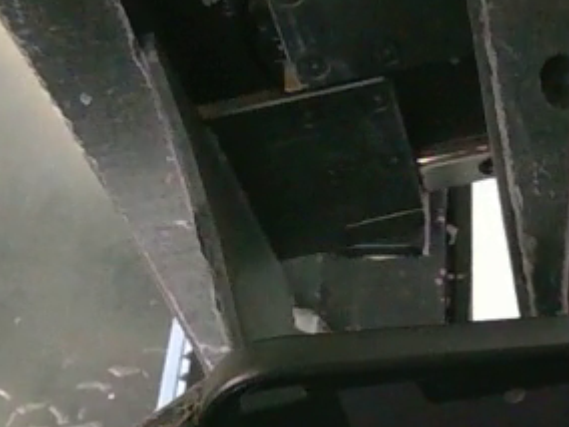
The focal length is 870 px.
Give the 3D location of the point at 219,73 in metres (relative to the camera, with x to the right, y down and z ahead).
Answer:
(-0.012, -0.027, 0.180)

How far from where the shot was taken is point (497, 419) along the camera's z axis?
11.0cm

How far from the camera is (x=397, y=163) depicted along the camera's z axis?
0.625ft

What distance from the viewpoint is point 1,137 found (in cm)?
51.8

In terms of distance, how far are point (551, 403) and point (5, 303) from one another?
1.251 feet

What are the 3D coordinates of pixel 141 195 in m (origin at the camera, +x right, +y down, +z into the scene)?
(-0.024, -0.003, 0.164)

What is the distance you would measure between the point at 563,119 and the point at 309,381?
0.071 meters

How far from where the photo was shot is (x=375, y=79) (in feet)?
0.576

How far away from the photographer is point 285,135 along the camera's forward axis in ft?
0.606

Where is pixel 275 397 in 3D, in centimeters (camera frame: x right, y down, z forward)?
(-0.1, 2.4, 11.2)

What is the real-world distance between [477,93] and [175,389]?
0.864 feet

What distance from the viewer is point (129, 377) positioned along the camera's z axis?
1.356ft

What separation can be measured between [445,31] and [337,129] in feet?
0.103

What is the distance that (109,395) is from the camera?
0.410 m

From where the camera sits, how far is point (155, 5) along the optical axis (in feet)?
0.548

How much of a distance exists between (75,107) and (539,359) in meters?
0.094

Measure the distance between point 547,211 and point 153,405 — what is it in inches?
11.21

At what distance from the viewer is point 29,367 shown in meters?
0.426
